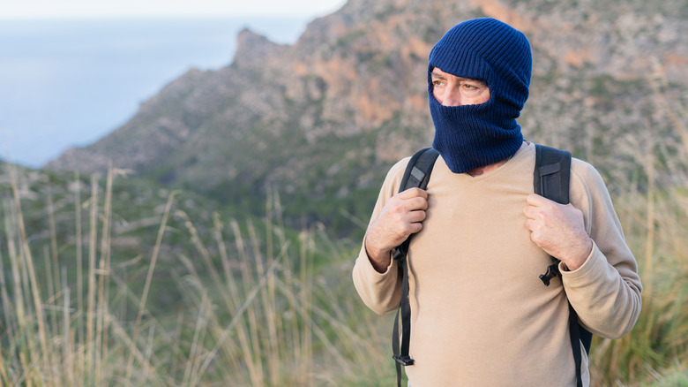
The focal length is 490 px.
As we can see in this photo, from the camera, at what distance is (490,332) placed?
1.44 meters

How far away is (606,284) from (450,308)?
0.44 metres

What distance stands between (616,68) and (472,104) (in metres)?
31.9

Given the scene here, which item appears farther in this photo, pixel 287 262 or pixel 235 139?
pixel 235 139

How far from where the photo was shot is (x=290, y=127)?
49.2m

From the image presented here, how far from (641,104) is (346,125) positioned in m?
26.7

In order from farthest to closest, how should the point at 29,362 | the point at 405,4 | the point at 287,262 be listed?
the point at 405,4, the point at 287,262, the point at 29,362

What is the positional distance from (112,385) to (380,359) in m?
1.76

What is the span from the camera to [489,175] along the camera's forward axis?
1.50 meters

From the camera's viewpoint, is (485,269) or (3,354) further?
(3,354)

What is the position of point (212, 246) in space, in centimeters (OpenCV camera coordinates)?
(-355, 141, 1325)

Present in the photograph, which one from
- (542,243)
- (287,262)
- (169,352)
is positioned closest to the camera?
(542,243)

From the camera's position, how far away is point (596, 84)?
27922 mm

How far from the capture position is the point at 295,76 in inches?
2194

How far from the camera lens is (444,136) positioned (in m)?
1.51

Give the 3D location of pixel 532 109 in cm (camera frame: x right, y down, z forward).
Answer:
(1034, -463, 2700)

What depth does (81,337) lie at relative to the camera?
283cm

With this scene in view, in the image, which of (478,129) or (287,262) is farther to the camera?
(287,262)

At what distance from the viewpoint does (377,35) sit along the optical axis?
157 feet

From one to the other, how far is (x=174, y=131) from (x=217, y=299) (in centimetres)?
5404

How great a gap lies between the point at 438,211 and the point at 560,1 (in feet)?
126

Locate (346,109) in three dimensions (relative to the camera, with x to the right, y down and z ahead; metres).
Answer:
(0.22, -8.24, 48.09)

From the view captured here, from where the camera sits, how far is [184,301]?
9.62 metres
